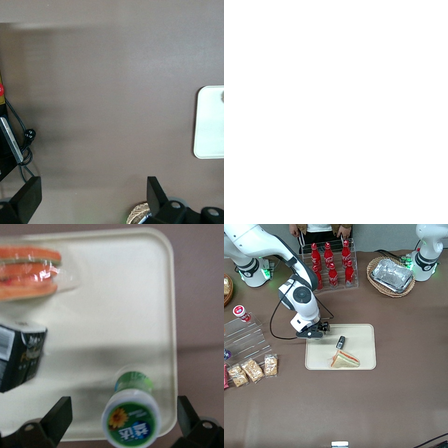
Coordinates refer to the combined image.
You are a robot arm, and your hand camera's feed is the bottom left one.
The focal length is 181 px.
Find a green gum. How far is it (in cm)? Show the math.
Location: (130, 421)
Edges: (104, 409), (158, 409)
Apparent size = 158 - 104 = 54 px
Real size: about 4.9 cm
Depth = focal length * real size / apparent size = 181 * 4.9 / 54 = 16.4 cm
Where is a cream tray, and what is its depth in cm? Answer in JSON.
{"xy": [125, 294], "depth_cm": 23.0}
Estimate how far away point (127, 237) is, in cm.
22.2
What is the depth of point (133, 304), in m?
0.232
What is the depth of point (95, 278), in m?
0.229
